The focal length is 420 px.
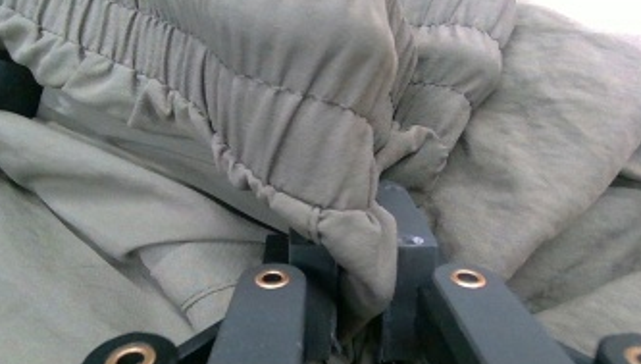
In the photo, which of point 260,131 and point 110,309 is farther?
point 110,309

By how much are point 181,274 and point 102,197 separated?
3.9 cm

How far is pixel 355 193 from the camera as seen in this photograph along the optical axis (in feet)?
0.252

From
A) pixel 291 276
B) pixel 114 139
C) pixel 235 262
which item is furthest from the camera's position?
pixel 114 139

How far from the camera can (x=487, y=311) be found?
64 millimetres

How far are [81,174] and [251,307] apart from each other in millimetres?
90

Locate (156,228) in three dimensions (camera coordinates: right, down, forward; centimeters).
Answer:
(-4.7, 1.3, 11.8)

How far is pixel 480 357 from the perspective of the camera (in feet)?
0.182

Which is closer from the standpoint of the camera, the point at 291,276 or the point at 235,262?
the point at 291,276

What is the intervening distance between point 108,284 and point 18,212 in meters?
0.049

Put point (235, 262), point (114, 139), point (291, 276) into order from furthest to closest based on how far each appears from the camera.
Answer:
1. point (114, 139)
2. point (235, 262)
3. point (291, 276)

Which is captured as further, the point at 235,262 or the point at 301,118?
the point at 235,262

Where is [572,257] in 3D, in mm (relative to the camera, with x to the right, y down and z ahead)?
(71, 21, 119)

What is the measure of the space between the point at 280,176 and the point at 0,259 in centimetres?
10.4

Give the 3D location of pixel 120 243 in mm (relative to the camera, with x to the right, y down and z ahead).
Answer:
(-58, 18, 119)

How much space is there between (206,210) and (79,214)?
0.044 meters

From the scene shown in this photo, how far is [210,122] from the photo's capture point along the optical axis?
0.291 ft

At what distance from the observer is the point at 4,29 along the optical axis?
0.425 feet

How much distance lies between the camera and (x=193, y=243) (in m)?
0.115

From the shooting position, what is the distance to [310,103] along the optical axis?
74 mm

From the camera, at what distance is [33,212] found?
0.453 feet

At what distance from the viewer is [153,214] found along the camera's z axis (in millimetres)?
120

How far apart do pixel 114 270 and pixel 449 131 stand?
104mm
